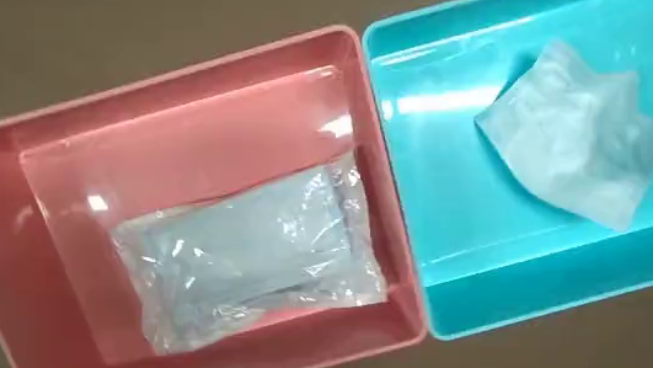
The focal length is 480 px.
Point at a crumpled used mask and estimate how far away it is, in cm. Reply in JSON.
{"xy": [577, 131], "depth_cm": 41.5}
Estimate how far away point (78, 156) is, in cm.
41.5
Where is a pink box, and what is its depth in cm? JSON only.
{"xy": [21, 323], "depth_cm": 38.2}
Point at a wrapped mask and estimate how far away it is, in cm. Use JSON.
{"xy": [249, 254], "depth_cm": 42.4}
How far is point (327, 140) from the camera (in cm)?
42.2
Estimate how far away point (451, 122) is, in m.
0.42
